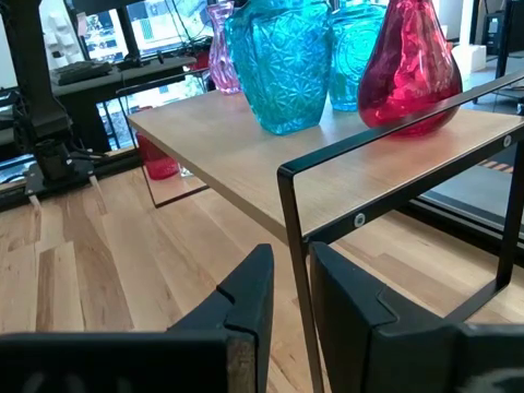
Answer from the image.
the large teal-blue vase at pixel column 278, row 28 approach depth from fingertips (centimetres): 18.6
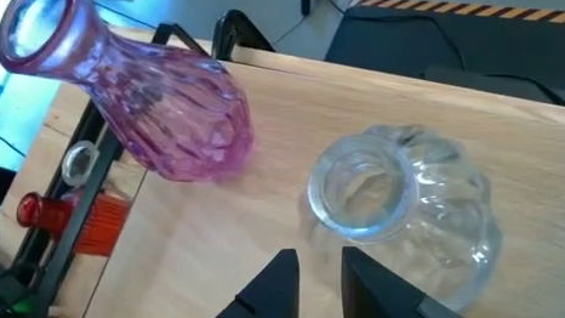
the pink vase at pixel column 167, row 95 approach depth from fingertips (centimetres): 6.9
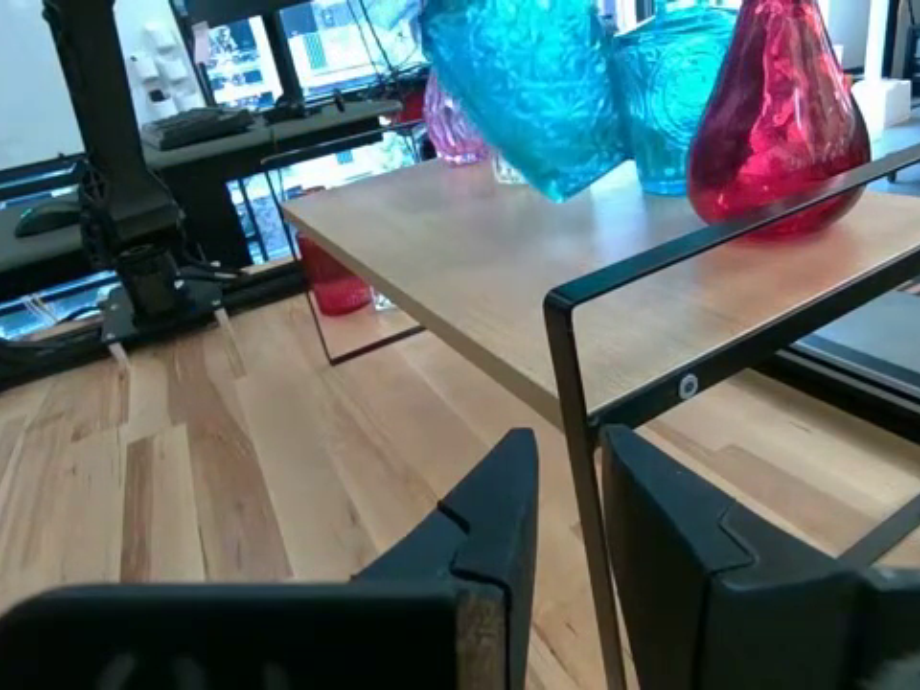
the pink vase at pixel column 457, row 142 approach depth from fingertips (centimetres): 40.7
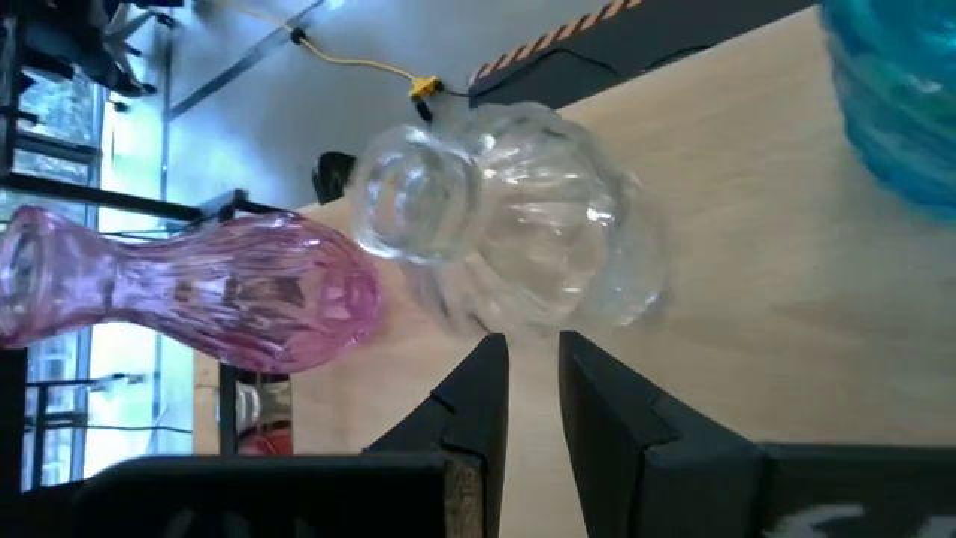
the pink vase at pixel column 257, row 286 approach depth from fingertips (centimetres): 5.5
